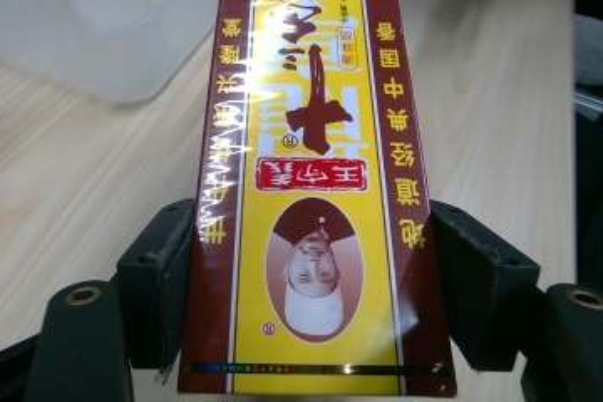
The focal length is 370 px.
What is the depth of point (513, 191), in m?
0.189
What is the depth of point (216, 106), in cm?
9.0
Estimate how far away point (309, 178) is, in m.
0.083
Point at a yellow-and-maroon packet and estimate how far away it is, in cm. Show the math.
Pixel: (312, 193)
Edge pixels: (198, 196), (427, 198)
Size in the image = sqrt((427 - 198)**2 + (198 - 196)**2) = 229 px
Physical size ~ 5.2 cm
Depth = focal length * physical size / size in the image = 370 * 5.2 / 229 = 8.4 cm
